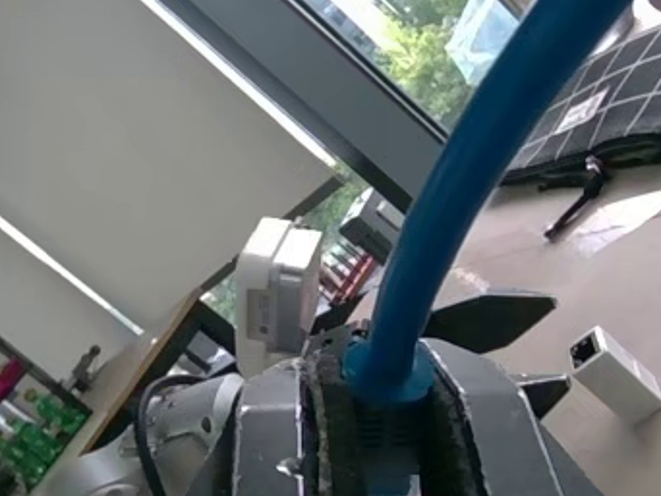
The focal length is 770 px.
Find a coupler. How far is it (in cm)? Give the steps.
Pixel: (617, 375)
Endpoints: (575, 342), (655, 414)
Size in pixels = √((655 - 575)² + (414 - 342)²) = 108 px
True size ≈ 4.3 cm
Distance = focal length · true size / size in pixels = 770 · 4.3 / 108 = 30.7 cm
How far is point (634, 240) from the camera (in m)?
0.412
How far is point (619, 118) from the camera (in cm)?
50.1
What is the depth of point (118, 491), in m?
0.332
